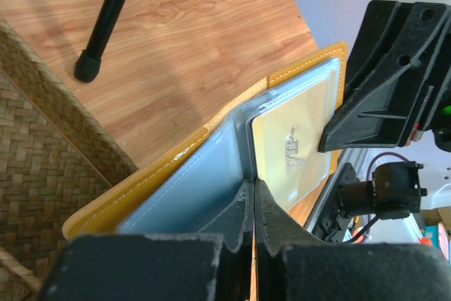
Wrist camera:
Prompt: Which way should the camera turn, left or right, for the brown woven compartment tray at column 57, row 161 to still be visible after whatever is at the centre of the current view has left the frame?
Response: left

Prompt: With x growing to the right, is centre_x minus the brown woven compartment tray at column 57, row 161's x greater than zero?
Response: yes

